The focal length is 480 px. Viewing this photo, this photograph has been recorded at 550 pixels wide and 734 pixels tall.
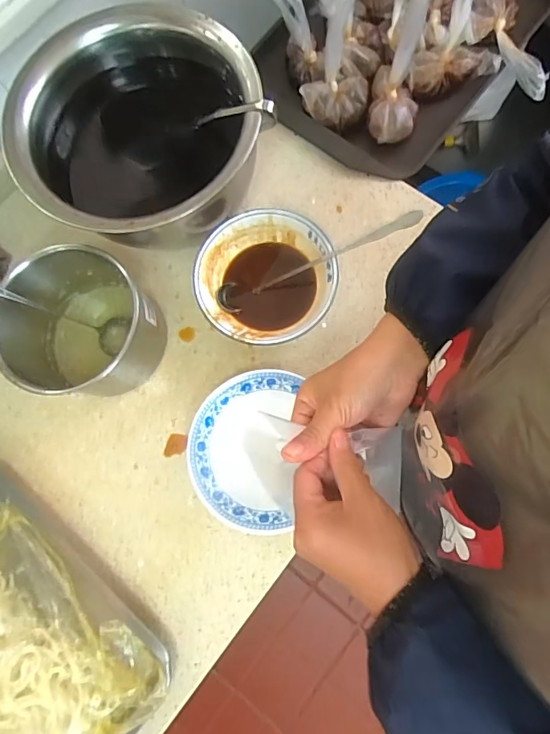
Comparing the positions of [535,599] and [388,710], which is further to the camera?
[388,710]

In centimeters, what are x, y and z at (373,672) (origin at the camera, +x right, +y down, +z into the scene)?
(6.0, 17.8, 28.5)

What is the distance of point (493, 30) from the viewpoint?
0.589 meters

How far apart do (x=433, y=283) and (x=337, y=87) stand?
1.383ft

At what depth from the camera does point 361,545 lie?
0.967 feet

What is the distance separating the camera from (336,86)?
0.603 meters

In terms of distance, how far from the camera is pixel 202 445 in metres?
0.535

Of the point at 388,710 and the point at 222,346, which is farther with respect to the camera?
the point at 222,346

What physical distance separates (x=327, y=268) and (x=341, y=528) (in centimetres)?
31.6

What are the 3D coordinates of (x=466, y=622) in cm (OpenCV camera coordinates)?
(10.8, 14.2, 26.5)

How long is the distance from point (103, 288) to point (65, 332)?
68 mm

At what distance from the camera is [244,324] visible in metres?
0.558

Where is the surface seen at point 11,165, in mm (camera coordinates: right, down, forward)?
(-263, -206, 505)

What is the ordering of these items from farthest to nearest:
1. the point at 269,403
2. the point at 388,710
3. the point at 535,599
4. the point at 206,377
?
the point at 206,377
the point at 269,403
the point at 388,710
the point at 535,599

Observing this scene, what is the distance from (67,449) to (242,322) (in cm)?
25.6

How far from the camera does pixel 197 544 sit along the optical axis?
55.6 centimetres

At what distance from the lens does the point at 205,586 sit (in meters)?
0.546

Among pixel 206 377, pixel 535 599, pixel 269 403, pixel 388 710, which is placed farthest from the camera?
pixel 206 377

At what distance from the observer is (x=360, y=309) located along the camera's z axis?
564 mm

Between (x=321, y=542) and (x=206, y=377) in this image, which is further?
(x=206, y=377)

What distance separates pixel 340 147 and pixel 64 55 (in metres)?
0.329

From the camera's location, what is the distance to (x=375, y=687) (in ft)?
0.919

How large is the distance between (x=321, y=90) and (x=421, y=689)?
2.052 ft
